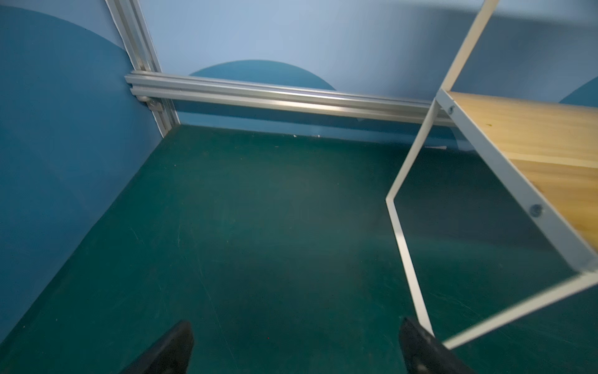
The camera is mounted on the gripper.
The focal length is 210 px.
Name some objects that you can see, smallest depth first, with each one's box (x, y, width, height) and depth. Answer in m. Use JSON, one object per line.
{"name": "silver aluminum rail", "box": [106, 0, 74, 137], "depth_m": 0.333}
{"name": "silver aluminum rail", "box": [125, 70, 329, 56], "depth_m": 0.366}

